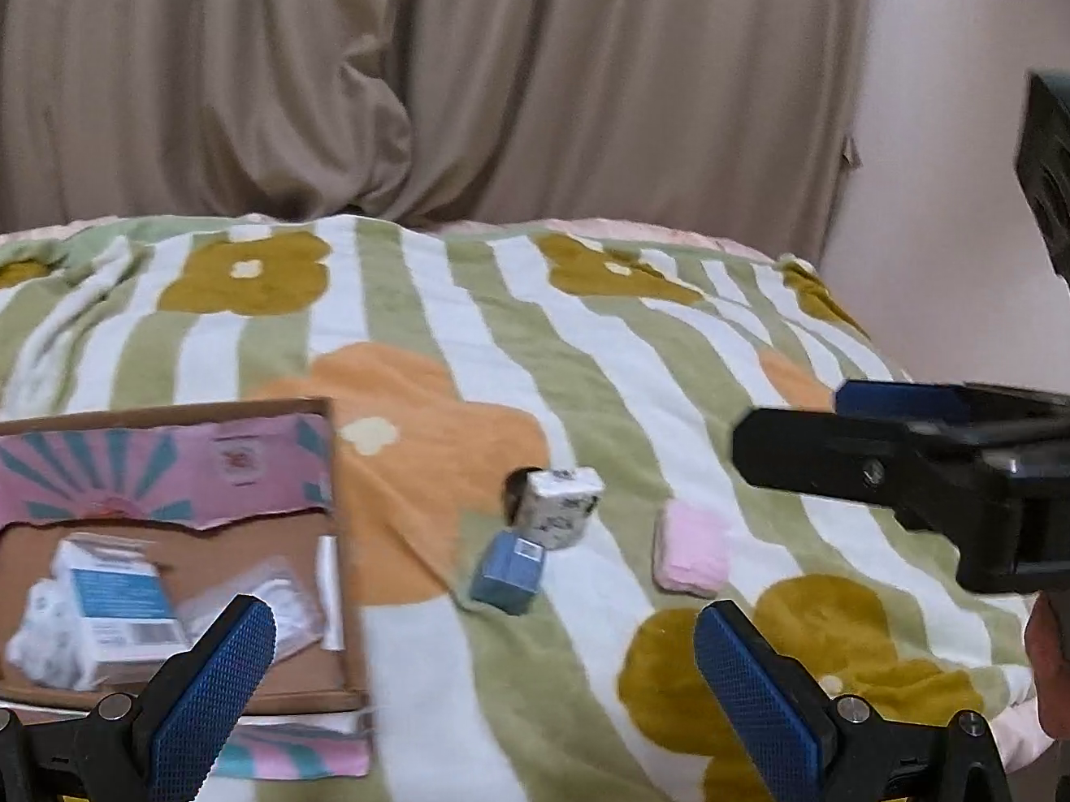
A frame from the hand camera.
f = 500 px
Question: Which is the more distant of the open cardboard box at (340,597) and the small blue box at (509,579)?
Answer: The small blue box.

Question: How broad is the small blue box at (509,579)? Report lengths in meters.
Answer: 0.039 m.

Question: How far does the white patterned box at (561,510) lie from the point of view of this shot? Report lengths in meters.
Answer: 0.320 m.

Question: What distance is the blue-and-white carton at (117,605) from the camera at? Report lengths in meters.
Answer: 0.212 m.

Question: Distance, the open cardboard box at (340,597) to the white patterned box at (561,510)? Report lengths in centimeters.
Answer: 16.3 cm.

